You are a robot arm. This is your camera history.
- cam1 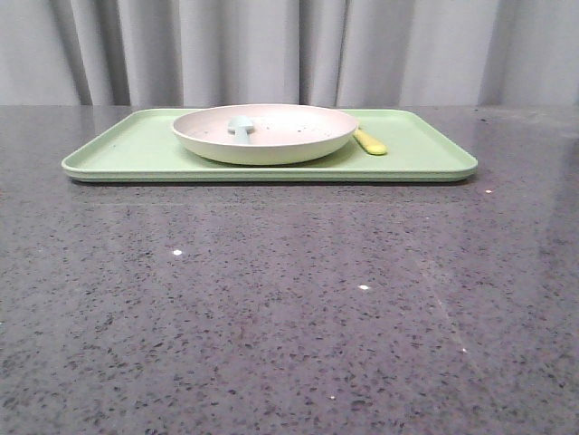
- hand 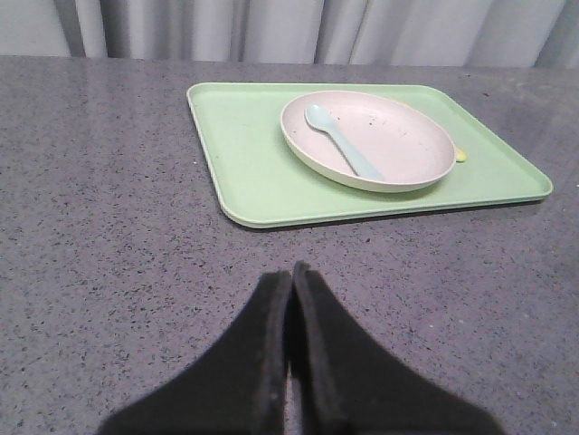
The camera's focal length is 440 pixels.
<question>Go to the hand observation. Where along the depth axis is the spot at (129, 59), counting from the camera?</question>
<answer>approximately 61.0 centimetres</answer>
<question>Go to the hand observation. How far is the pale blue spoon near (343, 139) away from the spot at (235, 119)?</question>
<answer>approximately 13.1 centimetres</answer>
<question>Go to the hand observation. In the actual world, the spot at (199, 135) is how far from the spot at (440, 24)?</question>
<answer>approximately 50.4 centimetres</answer>
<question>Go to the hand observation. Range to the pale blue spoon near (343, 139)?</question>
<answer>approximately 50.1 centimetres</answer>
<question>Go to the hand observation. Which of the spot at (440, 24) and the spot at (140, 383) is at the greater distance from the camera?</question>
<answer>the spot at (440, 24)</answer>
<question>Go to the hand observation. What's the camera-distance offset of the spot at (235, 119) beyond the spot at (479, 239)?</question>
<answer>approximately 10.4 centimetres</answer>
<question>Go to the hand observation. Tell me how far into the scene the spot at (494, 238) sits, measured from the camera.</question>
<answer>approximately 42.8 centimetres</answer>
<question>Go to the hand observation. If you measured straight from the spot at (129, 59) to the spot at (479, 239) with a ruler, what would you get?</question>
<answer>approximately 49.4 centimetres</answer>
